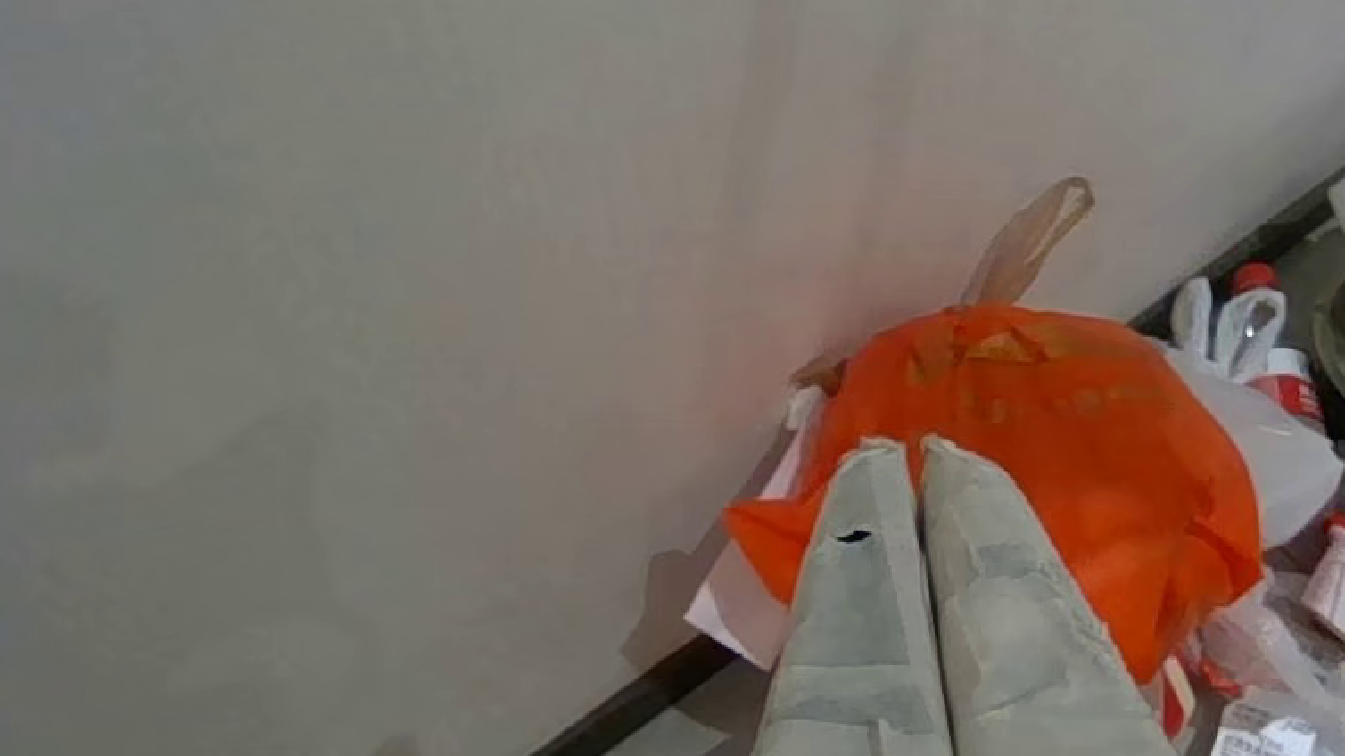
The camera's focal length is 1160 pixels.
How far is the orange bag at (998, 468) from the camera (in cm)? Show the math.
Actual size: about 20.0 cm
Endpoints: (883, 333), (1162, 658)
Size in the image = sqrt((1162 - 883)^2 + (658 - 333)^2) = 428 px
Distance from the camera = focal length * actual size / size in the image = 1160 * 20.0 / 428 = 54.2 cm
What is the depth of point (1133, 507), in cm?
49.2
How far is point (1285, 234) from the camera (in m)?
0.928
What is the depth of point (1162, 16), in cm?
57.5
